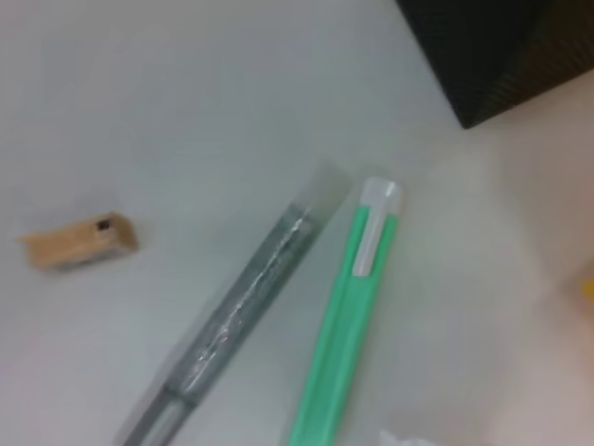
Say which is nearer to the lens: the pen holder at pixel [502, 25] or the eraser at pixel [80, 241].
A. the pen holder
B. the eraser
A
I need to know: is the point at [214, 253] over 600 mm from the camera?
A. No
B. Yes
A
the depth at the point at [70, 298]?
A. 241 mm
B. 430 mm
A
